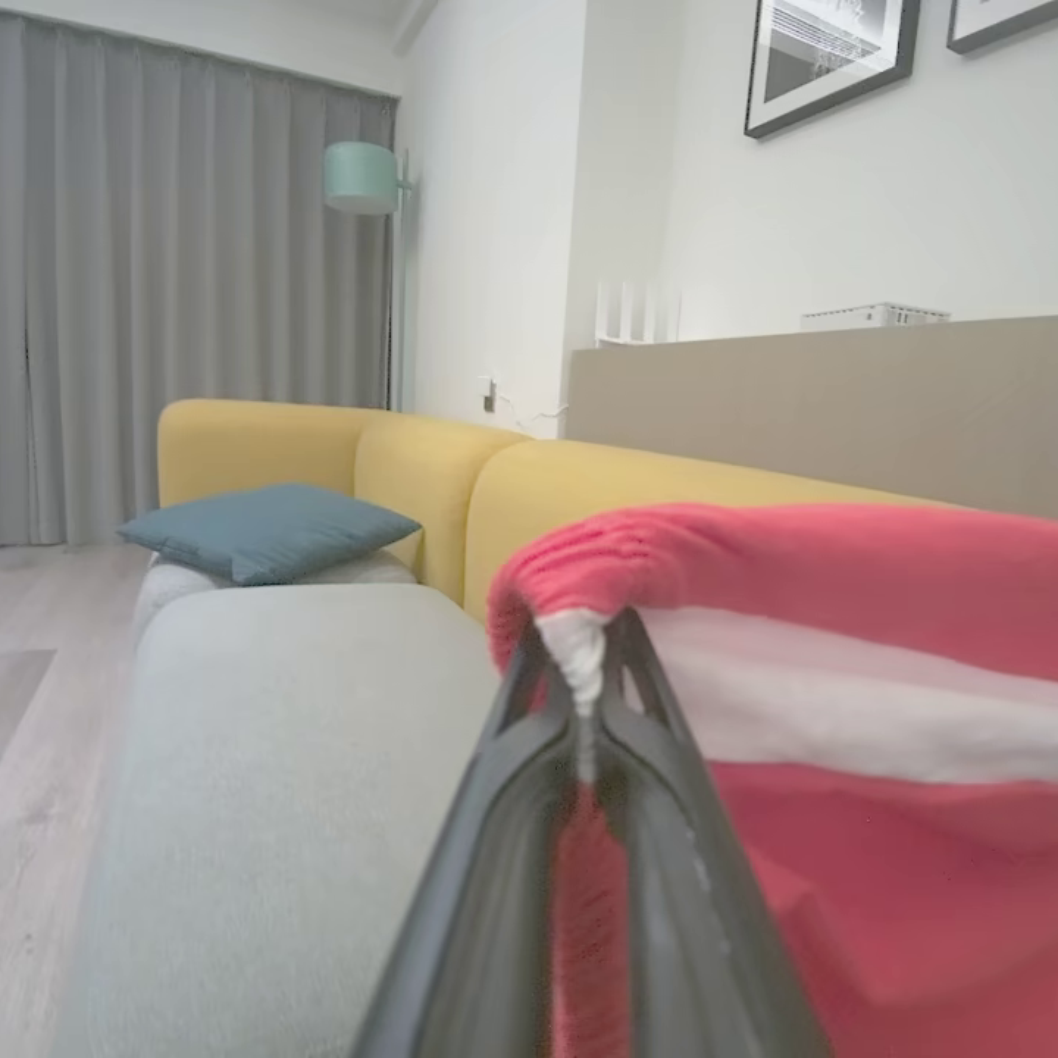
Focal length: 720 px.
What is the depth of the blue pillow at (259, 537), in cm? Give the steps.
Real size ≈ 50.8 cm
Opposite edges: (160, 554), (400, 514)
Size in the image = sqrt((400 - 160)^2 + (554 - 514)^2) = 243 px
Distance from the camera = focal length * real size / size in the image = 720 * 50.8 / 243 = 150.5 cm
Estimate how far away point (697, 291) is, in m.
1.773
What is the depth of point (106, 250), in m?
2.899
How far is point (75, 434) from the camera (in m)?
2.980
